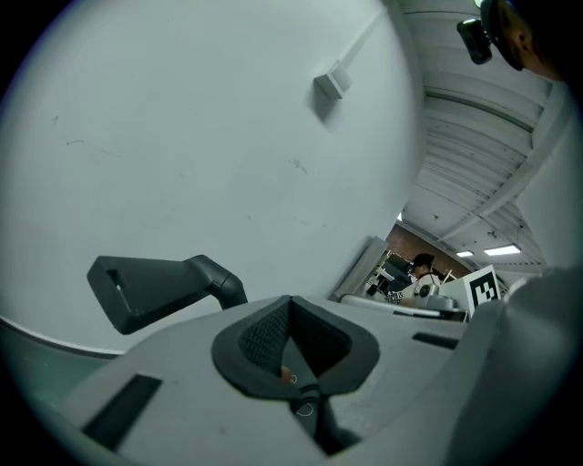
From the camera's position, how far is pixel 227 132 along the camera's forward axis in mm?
230

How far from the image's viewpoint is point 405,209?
358.1cm

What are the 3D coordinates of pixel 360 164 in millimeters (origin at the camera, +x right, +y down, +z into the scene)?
(304, -298, 536)

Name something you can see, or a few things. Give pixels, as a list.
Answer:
- nozzle [155,287]

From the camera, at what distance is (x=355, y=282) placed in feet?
3.583

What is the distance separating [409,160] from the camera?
3.097 feet

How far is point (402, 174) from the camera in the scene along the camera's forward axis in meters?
0.955

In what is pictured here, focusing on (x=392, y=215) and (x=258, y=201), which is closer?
(x=258, y=201)

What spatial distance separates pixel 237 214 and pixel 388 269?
12.067ft

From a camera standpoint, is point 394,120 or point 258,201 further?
point 394,120

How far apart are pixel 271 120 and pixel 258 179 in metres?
0.145

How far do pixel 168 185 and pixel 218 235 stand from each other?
16.7cm

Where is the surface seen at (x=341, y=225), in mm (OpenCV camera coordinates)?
(255, -33, 683)

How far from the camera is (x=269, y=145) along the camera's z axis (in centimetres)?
29.4

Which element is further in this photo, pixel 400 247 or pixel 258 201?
pixel 400 247

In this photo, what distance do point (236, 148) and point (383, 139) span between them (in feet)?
2.359

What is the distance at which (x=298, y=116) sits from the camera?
0.292 meters

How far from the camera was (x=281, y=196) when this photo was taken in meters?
0.391
